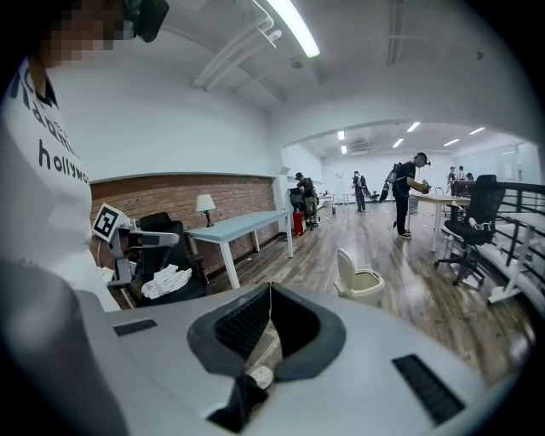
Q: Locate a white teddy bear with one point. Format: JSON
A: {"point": null}
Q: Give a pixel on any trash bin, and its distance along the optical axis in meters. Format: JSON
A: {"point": [363, 283], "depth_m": 0.78}
